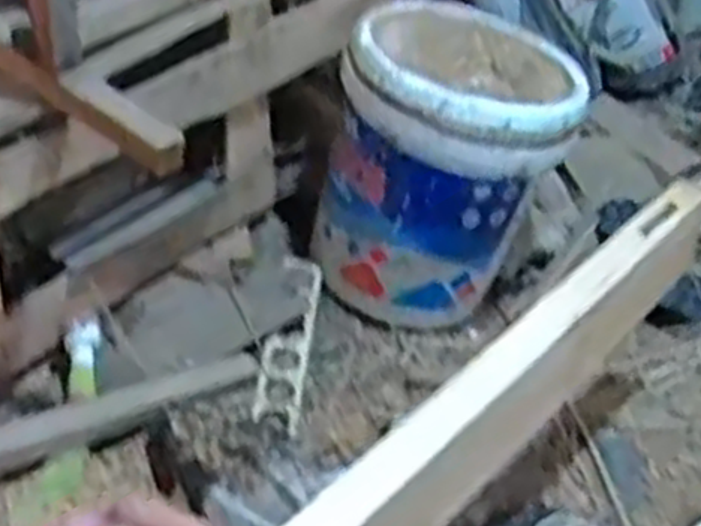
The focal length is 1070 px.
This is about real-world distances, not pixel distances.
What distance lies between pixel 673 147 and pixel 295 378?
86.3cm

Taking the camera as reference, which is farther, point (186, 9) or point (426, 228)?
point (426, 228)

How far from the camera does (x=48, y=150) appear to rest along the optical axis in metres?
1.11

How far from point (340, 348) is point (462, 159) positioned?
0.29 meters

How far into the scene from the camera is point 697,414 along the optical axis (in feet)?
4.36

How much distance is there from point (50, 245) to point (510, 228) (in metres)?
0.56

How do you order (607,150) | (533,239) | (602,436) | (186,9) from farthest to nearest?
1. (607,150)
2. (533,239)
3. (602,436)
4. (186,9)

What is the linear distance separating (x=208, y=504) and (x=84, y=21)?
1.563ft

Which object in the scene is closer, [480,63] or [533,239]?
[480,63]

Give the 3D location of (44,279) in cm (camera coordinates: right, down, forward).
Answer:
(-35.4, 1.7, 128.1)

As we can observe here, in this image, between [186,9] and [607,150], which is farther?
[607,150]

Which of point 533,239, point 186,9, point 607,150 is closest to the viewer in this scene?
point 186,9

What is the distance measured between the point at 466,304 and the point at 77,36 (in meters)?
0.64

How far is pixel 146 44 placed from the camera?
3.671 feet

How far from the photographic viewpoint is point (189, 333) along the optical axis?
1315 mm

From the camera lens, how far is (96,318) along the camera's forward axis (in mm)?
1280

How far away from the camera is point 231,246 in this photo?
142.0cm

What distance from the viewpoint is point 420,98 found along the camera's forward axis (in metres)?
1.19

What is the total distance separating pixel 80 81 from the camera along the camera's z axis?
1046 millimetres

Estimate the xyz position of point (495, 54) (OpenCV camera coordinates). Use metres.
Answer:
(0.178, -0.256, 1.290)

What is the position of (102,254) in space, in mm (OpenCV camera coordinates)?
(-289, -12, 1281)

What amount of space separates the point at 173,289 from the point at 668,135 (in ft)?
3.12

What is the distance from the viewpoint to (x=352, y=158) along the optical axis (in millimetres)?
1341
